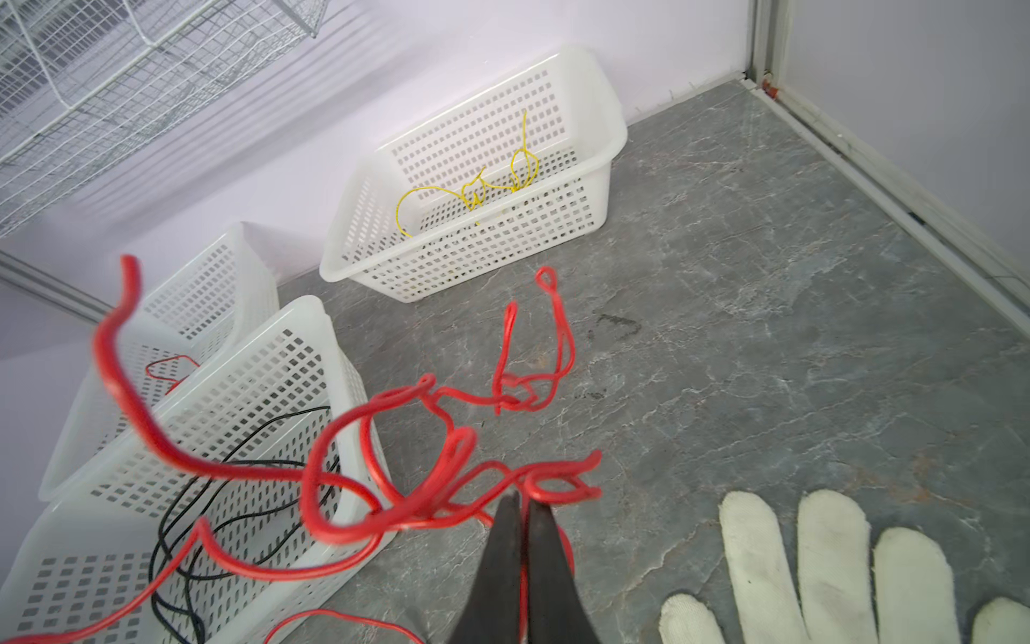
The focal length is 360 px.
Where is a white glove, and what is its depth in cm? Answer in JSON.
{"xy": [913, 571], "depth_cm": 18.4}
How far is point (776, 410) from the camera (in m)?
0.252
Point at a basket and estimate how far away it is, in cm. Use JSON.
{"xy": [466, 242], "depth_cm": 38.0}
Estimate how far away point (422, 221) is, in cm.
57.1
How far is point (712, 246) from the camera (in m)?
0.343
